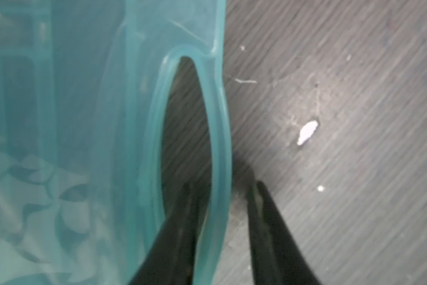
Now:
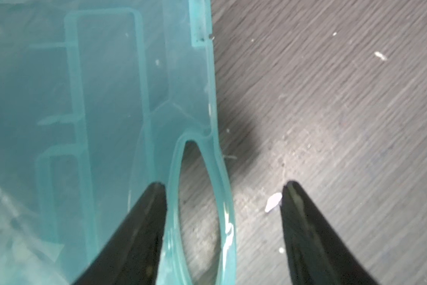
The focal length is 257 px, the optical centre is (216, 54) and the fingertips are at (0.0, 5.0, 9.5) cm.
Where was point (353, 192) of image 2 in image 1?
[407, 111]
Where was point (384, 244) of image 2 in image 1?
out of view
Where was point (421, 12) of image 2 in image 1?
out of view
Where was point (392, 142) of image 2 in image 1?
out of view
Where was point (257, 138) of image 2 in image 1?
[281, 55]
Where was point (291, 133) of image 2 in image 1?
[325, 44]
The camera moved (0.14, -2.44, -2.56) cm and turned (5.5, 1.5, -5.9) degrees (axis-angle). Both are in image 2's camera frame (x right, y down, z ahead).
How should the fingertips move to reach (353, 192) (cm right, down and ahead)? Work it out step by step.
Match in image 1: (407, 111)
Lens distortion: small
With the camera's turn undone = (407, 111) rotated by (-5.5, -1.5, 5.9) degrees = (394, 156)
Parallax in x = 394 − 353 = 41 px
Pixels from centre = 394 − 216 = 178 px
Depth = (focal length × move right − pixels from centre × move ahead) / parallax = (257 × 0.14 − 178 × (-2.56)) / 41 = (35.98 − (-455.68)) / 41 = 491.66 / 41 = 12.0 cm
Right of the camera ≈ 6.4 cm
Down from the camera ≈ 6.1 cm
Offset = (right, down, depth) − fingertips = (6.4, 6.1, 12.0) − (0.0, 5.0, 9.5) = (6.4, 1.1, 2.5) cm
Between the fingers? no
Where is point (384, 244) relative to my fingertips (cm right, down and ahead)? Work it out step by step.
Match in image 1: out of view, so can't triangulate
Estimated depth ≈ 12.2 cm
Right of the camera ≈ 8.0 cm
Down from the camera ≈ 8.5 cm
Offset = (right, down, depth) − fingertips = (8.0, 8.5, 12.2) − (0.0, 5.0, 9.5) = (8.0, 3.5, 2.7) cm
Between the fingers? no
